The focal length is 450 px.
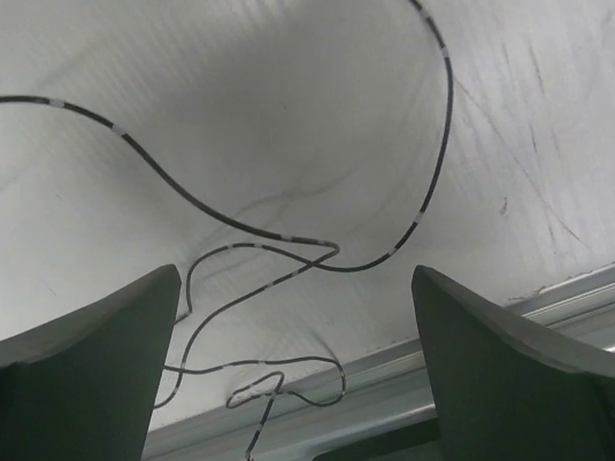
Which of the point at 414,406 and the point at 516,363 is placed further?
the point at 414,406

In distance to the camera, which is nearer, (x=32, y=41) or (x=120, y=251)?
(x=32, y=41)

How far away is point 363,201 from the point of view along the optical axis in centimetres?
16.2

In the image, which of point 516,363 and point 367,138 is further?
point 367,138

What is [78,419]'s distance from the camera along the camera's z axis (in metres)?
0.08

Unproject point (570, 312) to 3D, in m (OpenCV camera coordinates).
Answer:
(0.109, 0.034, 0.189)

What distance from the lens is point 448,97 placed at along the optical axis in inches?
5.60

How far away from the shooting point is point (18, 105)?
0.485 ft

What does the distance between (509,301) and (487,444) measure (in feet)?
0.33

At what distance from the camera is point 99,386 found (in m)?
0.09

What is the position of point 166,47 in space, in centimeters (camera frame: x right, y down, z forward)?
(-4.4, -5.7, 13.7)

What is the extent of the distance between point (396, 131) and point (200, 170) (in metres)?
0.07

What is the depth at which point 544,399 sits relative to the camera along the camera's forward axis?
0.236 feet

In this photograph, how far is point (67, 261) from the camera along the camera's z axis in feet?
0.59

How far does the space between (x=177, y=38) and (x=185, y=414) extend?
0.18 m

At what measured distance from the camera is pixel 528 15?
130 mm

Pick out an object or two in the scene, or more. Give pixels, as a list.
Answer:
- black cable (261, 232)

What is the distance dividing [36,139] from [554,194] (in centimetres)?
18.2
